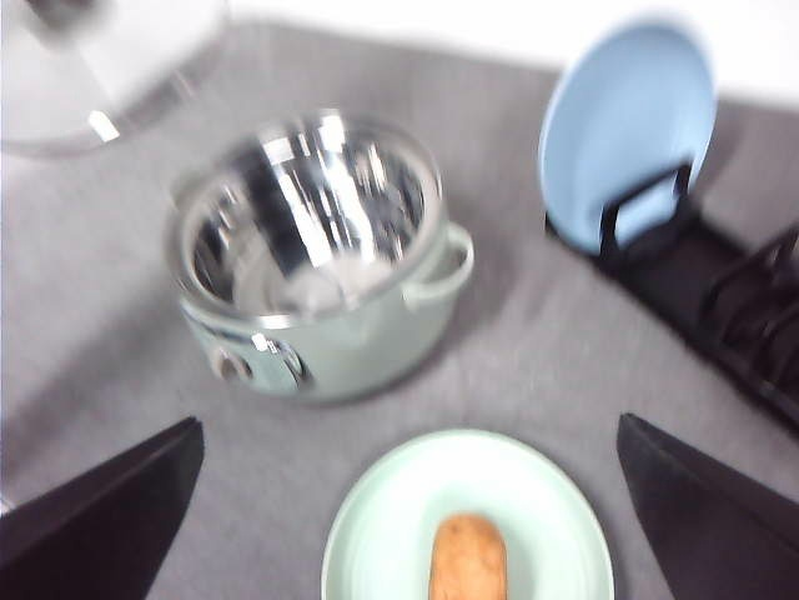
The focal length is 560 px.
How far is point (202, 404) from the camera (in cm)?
53.4
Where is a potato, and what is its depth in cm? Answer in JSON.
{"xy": [468, 555], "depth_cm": 37.5}
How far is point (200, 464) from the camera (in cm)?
10.8
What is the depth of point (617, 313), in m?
0.530
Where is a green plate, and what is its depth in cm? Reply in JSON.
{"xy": [376, 539], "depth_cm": 42.7}
